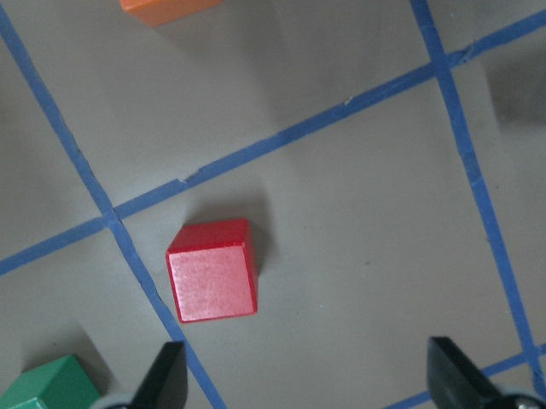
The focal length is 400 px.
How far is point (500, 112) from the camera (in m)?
0.263
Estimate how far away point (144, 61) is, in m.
0.249
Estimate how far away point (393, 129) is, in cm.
26.4
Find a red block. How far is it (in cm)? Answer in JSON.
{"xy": [211, 266], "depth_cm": 23.5}
